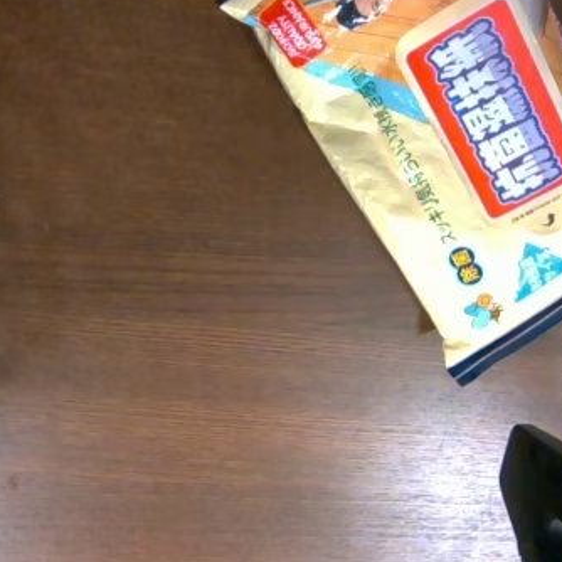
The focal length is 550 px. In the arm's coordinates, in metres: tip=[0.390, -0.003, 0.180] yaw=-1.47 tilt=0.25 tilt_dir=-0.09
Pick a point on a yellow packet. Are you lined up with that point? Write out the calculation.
Yellow packet: at (418, 47)
Where the gripper would land: (220, 254)
Error right in the image ≈ 0.084 m
Error up in the image ≈ 0.095 m
Image right, in the arm's axes = (cos(yaw), sin(yaw)) = (cos(-1.47), sin(-1.47)) = (0.101, -0.995)
Image up, in the arm's axes = (-sin(yaw), cos(yaw)) = (0.995, 0.101)
Move = error right × image right + error up × image up = 0.084 × (0.101, -0.995) + 0.095 × (0.995, 0.101) = (0.103, -0.074) m
Target = tip + move = (0.390, -0.003) + (0.103, -0.074) = (0.493, -0.077) m
Distance to move = √(0.103² + (-0.074)²) = 0.127 m
Lined up (within 0.02 m)? 0.127 ≥ 0.02, so no
